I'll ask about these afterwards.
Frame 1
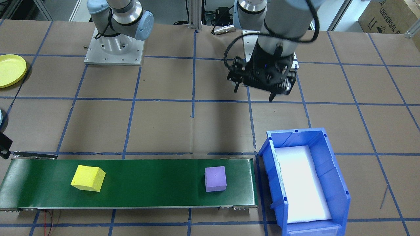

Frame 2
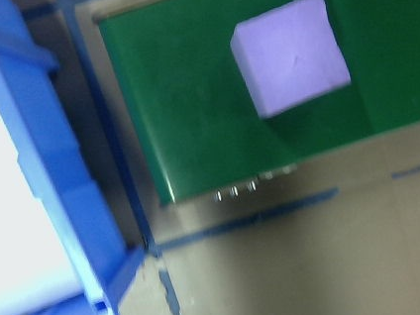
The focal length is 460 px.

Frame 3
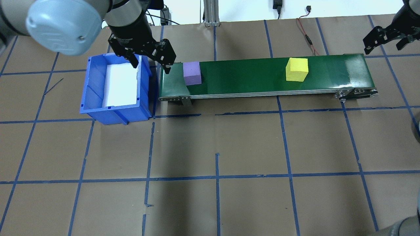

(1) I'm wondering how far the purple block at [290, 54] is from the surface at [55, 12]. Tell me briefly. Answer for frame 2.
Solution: About 222 millimeters apart.
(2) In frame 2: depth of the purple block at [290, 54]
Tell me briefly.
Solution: Maybe 327 millimeters.
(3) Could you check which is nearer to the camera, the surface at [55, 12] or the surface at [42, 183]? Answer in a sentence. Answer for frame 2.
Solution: It's the surface at [42, 183].
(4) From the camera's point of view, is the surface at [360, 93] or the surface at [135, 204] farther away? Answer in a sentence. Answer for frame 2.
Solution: The surface at [135, 204] is more distant.
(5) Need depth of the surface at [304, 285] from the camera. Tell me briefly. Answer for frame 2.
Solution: About 435 millimeters.
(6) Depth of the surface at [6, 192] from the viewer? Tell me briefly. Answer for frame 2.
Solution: Close to 403 millimeters.
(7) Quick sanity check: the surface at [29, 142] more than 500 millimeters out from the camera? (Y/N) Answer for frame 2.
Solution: N
